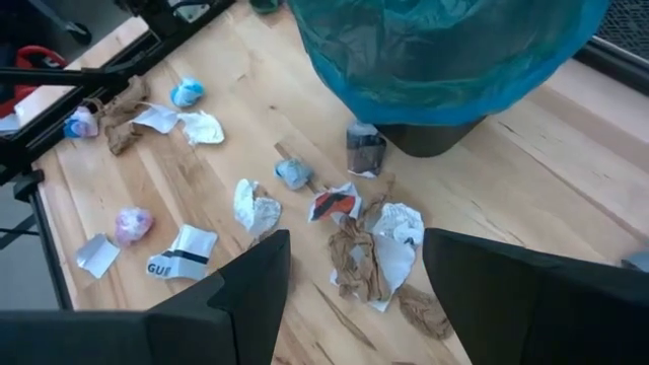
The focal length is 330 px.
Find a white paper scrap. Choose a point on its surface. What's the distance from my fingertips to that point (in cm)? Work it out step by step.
Where the fingertips would meet: at (357, 241), depth ≈ 10.9 cm
White paper scrap: at (97, 253), depth ≈ 47.5 cm
Forward = object depth − fingertip depth = 47.5 − 10.9 = 36.6 cm
Right of the fingertips ≈ -34.3 cm
Down from the fingertips ≈ 8.1 cm
Distance = √(forward² + right² + down²) = √(36.6² + (-34.3)² + 8.1²) = 50.8 cm
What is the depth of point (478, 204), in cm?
37.3
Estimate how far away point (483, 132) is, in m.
0.41
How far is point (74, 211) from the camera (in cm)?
53.2
